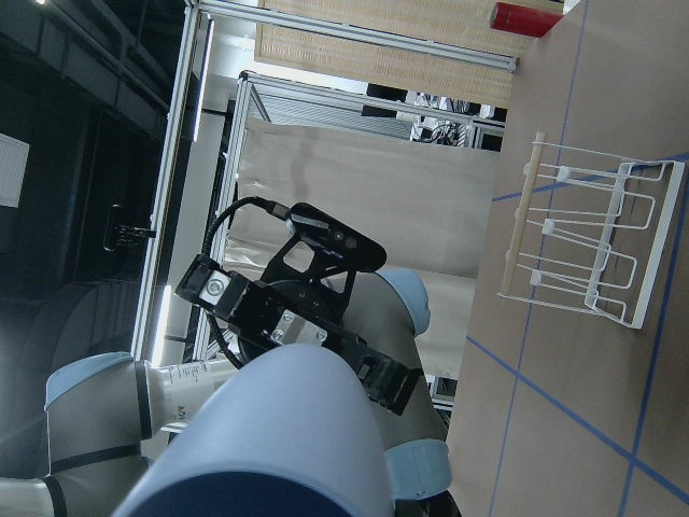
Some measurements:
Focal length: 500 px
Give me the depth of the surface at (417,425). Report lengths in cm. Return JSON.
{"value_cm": 44.9}

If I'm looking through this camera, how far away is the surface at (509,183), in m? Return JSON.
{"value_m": 1.295}

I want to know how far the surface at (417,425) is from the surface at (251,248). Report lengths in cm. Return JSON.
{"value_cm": 154.2}

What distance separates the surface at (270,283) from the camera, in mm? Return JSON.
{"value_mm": 394}

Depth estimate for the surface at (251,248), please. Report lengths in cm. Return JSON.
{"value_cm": 191.9}

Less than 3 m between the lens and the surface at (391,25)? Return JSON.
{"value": true}

